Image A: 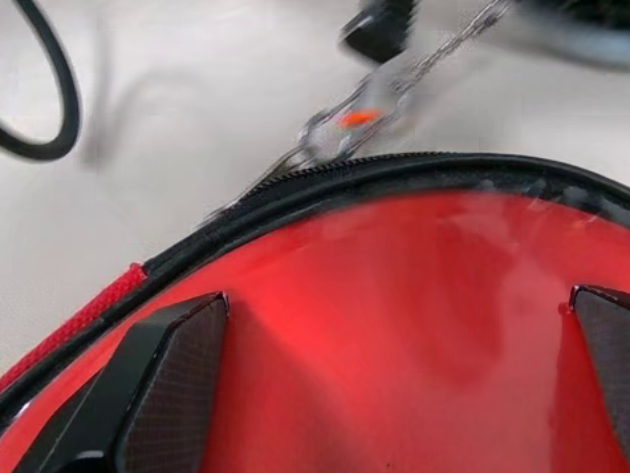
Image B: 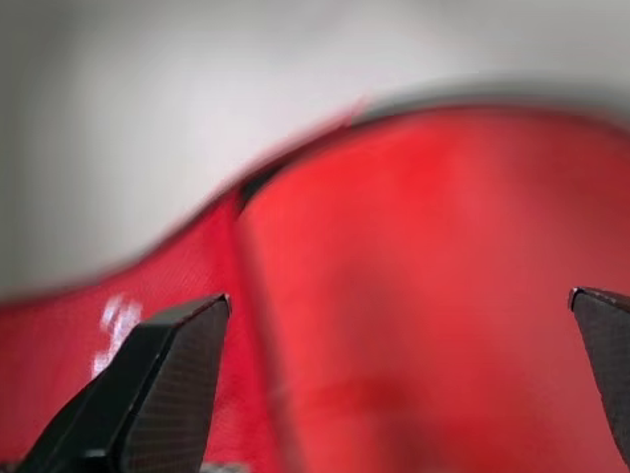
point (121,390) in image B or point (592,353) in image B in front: point (121,390) in image B
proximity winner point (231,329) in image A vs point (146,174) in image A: point (231,329) in image A
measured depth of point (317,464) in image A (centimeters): 8.8
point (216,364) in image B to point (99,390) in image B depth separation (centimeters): 2.9
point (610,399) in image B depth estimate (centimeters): 8.6
